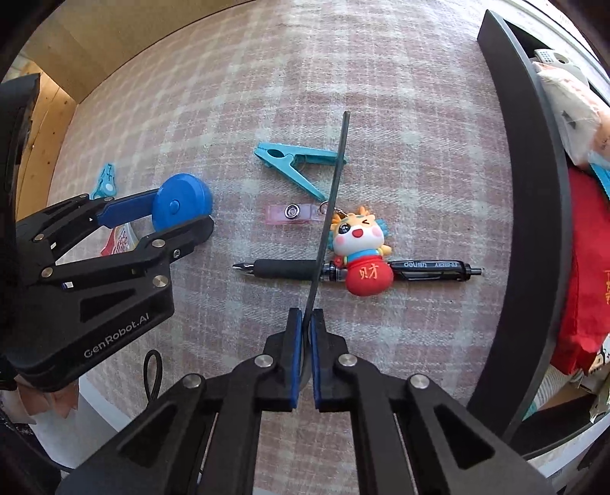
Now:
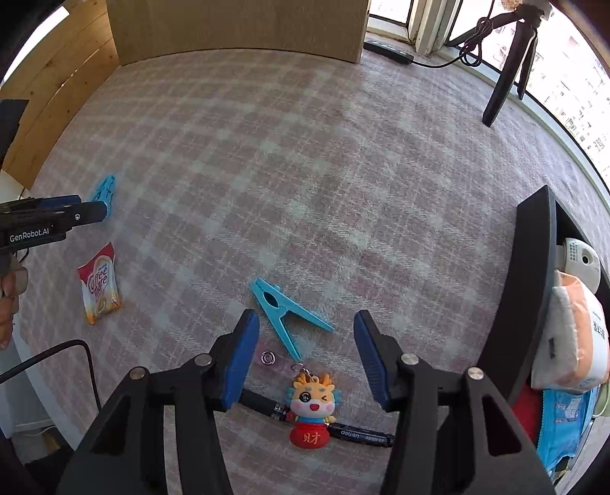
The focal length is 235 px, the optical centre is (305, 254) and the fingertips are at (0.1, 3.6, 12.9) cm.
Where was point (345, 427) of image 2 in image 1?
[407, 261]
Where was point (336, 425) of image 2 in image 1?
[396, 264]
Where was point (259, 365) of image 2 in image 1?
[288, 226]
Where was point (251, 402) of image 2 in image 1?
[294, 272]
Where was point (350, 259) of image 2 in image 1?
[337, 104]
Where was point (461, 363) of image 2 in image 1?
[494, 168]
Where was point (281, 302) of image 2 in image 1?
[286, 151]
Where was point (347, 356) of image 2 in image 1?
[374, 183]
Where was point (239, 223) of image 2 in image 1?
[229, 123]
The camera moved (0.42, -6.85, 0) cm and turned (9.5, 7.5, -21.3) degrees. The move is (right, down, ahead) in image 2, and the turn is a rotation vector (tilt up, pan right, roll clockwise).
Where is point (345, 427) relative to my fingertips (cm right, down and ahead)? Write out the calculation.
Match in image 1: (407, 261)
Lens distortion: too large to triangulate
Depth ≈ 11.4 cm
Right of the camera ≈ 2.5 cm
Down from the camera ≈ 10.7 cm
From the fingertips = (right, down, depth) − fingertips = (2.5, 10.7, 11.4) − (0.1, 3.6, 12.9) = (2.4, 7.1, -1.5) cm
Would the fingertips close on that exact spot? no
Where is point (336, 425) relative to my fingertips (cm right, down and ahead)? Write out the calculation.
Match in image 1: (396, 264)
Lens distortion: too large to triangulate
Depth ≈ 11.4 cm
Right of the camera ≈ 1.9 cm
Down from the camera ≈ 10.5 cm
From the fingertips = (right, down, depth) − fingertips = (1.9, 10.5, 11.4) − (0.1, 3.6, 12.9) = (1.8, 6.9, -1.5) cm
Would the fingertips close on that exact spot? no
